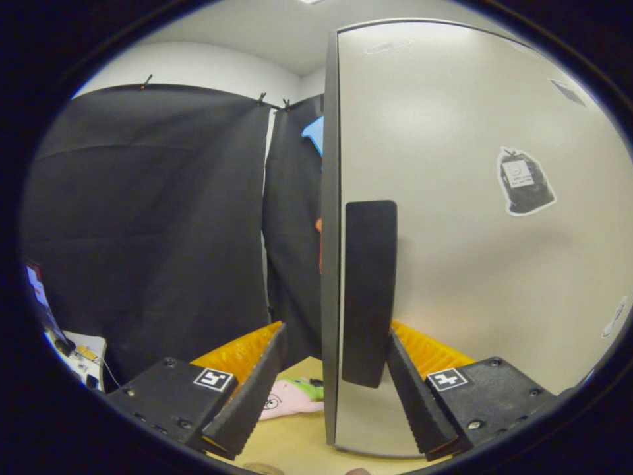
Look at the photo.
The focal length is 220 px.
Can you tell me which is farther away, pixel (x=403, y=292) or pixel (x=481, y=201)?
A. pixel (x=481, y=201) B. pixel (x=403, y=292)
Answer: B
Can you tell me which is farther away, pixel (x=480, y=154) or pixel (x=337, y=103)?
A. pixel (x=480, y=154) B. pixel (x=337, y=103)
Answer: B
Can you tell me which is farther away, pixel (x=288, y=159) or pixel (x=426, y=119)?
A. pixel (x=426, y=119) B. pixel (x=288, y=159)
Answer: B
